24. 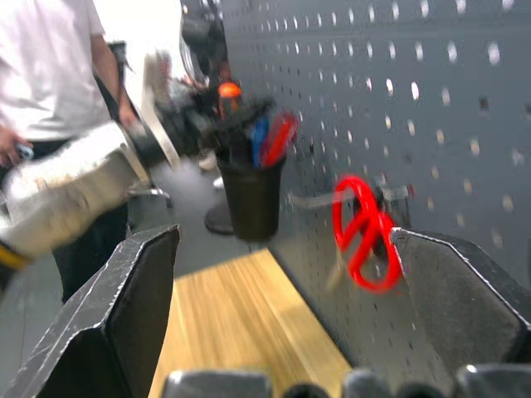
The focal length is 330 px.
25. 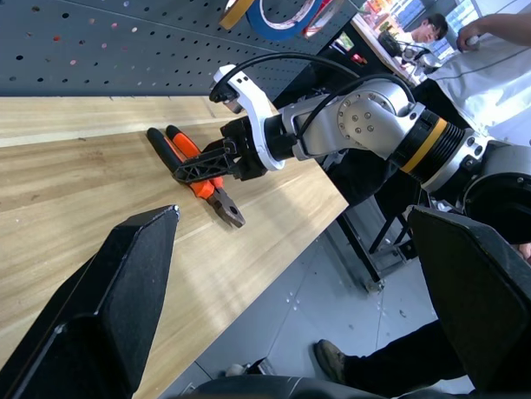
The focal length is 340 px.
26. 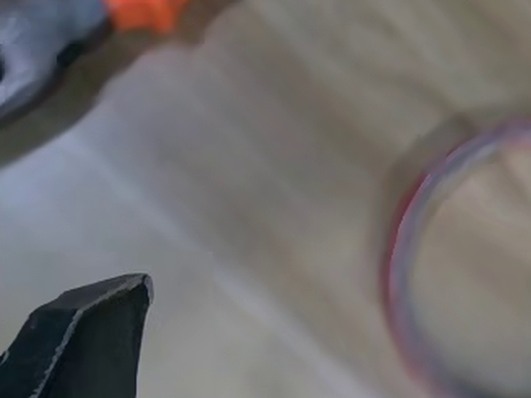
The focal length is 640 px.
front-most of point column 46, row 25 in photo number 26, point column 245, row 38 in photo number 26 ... Point column 46, row 25 in photo number 26
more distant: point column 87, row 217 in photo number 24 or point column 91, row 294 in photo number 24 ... Point column 87, row 217 in photo number 24
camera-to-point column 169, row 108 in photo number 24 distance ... 12.3 inches
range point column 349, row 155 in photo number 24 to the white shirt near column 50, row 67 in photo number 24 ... 41.5 inches
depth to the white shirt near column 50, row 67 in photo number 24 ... 38.5 inches
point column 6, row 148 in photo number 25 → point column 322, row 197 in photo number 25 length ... 19.4 inches
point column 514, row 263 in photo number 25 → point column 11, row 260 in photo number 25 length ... 12.0 inches
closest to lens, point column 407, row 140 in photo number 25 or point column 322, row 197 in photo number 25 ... Point column 407, row 140 in photo number 25
